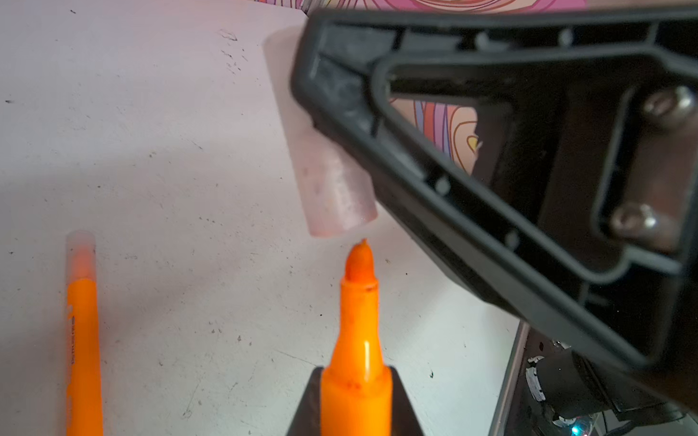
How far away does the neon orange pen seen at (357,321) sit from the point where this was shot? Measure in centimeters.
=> Looks like 6.9 centimeters.
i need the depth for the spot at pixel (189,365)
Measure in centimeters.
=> 22.6 centimeters, roughly.
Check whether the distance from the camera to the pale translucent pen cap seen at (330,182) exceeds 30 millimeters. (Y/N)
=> Y
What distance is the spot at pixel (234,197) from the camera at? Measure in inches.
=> That's 12.9 inches.
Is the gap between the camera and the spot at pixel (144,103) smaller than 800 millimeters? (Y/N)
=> Y
